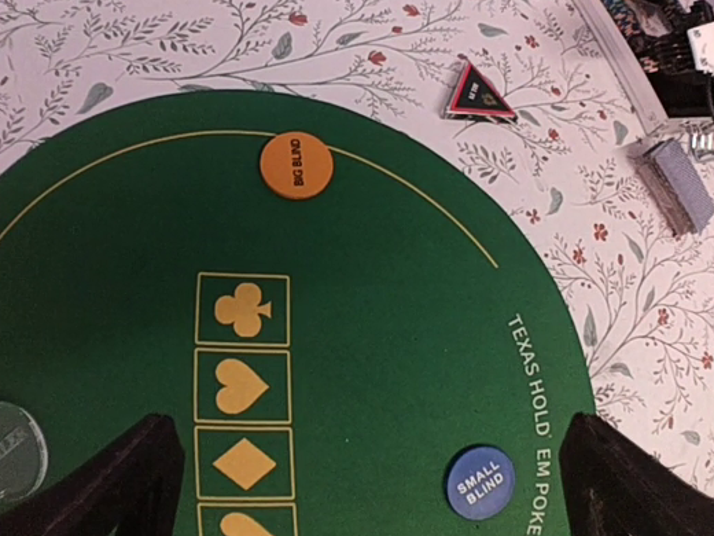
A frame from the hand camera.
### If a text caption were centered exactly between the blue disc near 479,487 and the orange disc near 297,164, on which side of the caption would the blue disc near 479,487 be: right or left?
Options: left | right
right

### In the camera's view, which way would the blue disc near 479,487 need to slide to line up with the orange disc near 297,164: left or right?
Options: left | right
left

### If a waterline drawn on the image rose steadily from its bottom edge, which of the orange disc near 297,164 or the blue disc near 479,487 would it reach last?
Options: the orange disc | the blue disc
the orange disc

